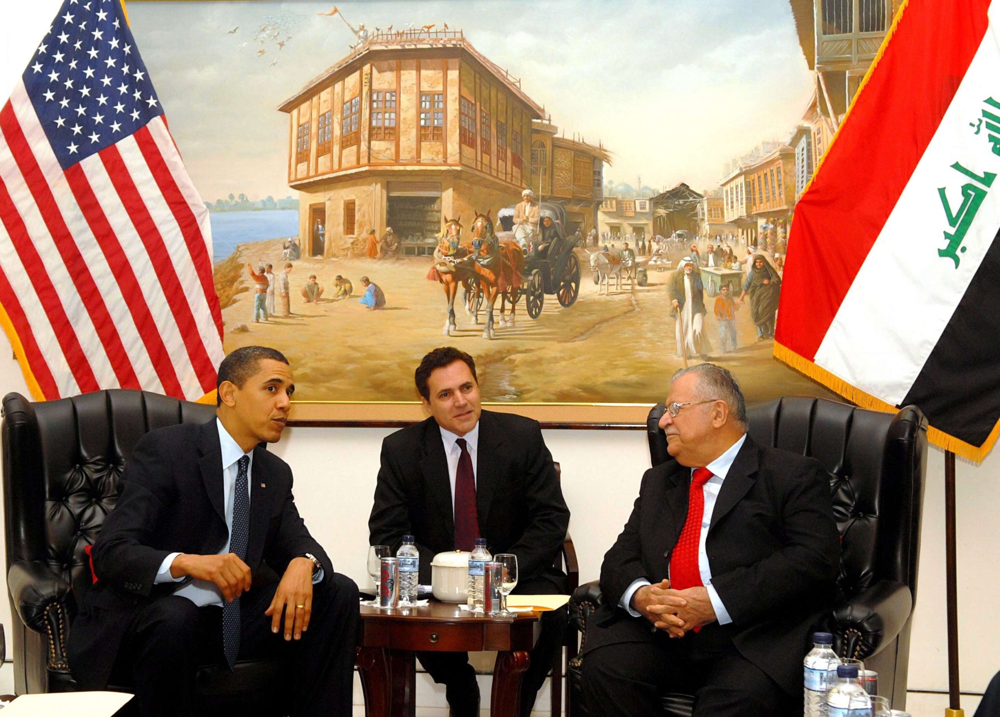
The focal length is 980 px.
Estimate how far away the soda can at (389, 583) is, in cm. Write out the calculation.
Edge pixels: (390, 556), (388, 609)
Actual size: about 18.2 cm
Apparent size = sqrt((390 - 388)^2 + (609 - 556)^2) = 53 px
Depth = focal length * actual size / apparent size = 980 * 18.2 / 53 = 336.5 cm
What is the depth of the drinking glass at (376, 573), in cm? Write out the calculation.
Edge pixels: (388, 546), (377, 595)
Actual size: about 17.1 cm
Apparent size = sqrt((388 - 377)^2 + (595 - 546)^2) = 50 px
Depth = focal length * actual size / apparent size = 980 * 17.1 / 50 = 335.2 cm
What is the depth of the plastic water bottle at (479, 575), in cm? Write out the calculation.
Edge pixels: (483, 538), (472, 611)
Actual size: about 24.9 cm
Apparent size = sqrt((483 - 472)^2 + (611 - 538)^2) = 74 px
Depth = focal length * actual size / apparent size = 980 * 24.9 / 74 = 329.8 cm
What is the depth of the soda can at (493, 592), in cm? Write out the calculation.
Edge pixels: (492, 562), (493, 616)
Actual size: about 17.9 cm
Apparent size = sqrt((493 - 492)^2 + (616 - 562)^2) = 54 px
Depth = focal length * actual size / apparent size = 980 * 17.9 / 54 = 324.9 cm
